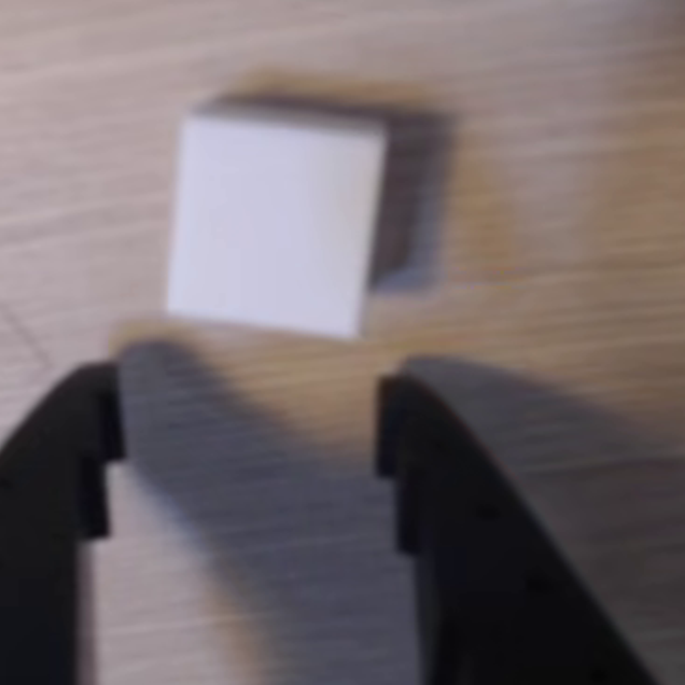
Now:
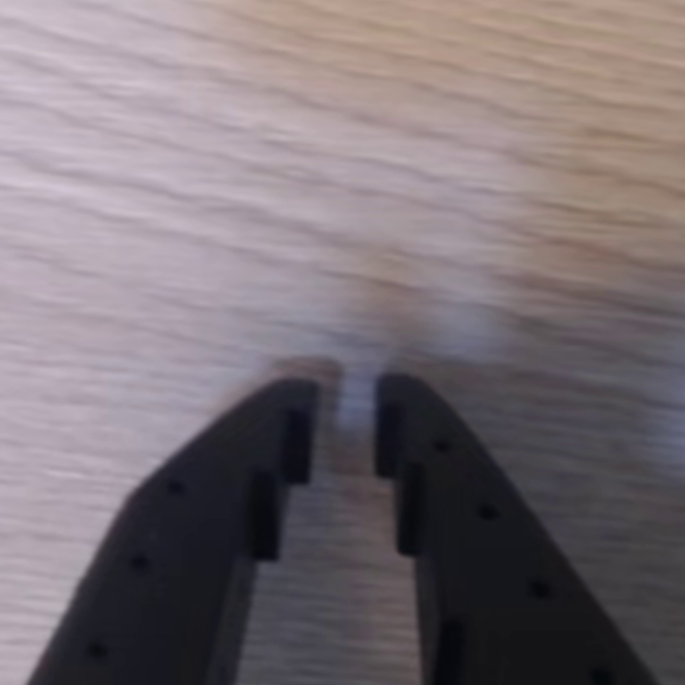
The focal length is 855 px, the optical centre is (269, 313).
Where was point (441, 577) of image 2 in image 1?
on the gripper
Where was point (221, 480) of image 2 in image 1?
on the gripper
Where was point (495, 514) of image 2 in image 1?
on the gripper
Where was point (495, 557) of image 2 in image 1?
on the gripper
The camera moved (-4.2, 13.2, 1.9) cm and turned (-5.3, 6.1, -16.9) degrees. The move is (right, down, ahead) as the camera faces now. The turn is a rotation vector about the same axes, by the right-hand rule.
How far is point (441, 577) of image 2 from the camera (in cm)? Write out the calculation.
Same point in image 1: it moves with the camera, so can't triangulate
Depth by eye ≈ 8.0 cm
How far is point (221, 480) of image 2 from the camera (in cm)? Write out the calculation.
Same point in image 1: it moves with the camera, so can't triangulate
Depth by eye ≈ 9.8 cm
